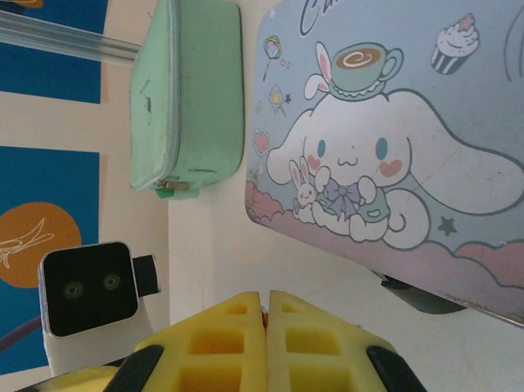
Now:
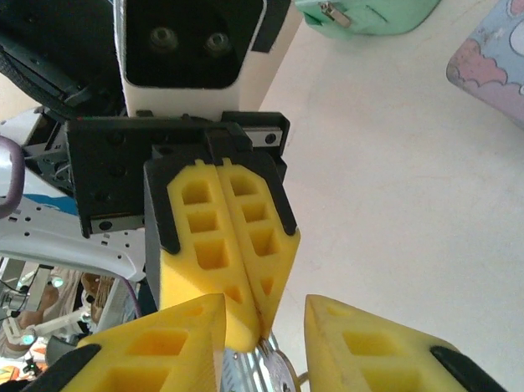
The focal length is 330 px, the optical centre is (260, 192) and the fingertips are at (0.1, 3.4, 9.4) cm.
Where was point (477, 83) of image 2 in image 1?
[268, 217]
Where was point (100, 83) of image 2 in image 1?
out of view
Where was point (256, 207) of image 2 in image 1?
out of view
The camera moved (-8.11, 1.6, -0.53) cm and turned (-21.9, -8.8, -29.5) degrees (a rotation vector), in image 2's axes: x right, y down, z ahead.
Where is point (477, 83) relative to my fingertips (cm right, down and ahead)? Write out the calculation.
Match in image 1: (268, 217)
Lens distortion: small
With the camera's turn undone = (268, 217) rotated by (21.9, 8.8, 29.5) degrees = (338, 107)
Parallax in x = 338 − 477 = -139 px
Pixels from centre = 338 − 260 = 78 px
Depth = (focal length × move right − pixels from centre × move ahead) / parallax = (330 × (-8.11) − 78 × (-0.53)) / (-139) = (-2676.3 − (-41.34)) / (-139) = -2634.96 / (-139) = 19.0 cm
Right of the camera ≈ 12.7 cm
Down from the camera ≈ -6.4 cm
Offset = (right, down, depth) − fingertips = (12.7, -6.4, 19.0) − (0.1, 3.4, 9.4) = (12.6, -9.8, 9.6) cm
Between the fingers? no
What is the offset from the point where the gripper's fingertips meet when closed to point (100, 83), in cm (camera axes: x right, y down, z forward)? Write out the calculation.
Match in image 1: out of view, so can't triangulate
Estimated depth ≈ 18.3 cm
Right of the camera = (x − centre x) × depth / focal length = (100 − 260) × 18.3 / 330 = -8.9 cm
Down from the camera = (y − centre y) × depth / focal length = (83 − 192) × 18.3 / 330 = -6.0 cm
Offset = (right, down, depth) − fingertips = (-8.9, -6.0, 18.3) − (0.1, 3.4, 9.4) = (-9.0, -9.4, 8.9) cm
Between the fingers? no
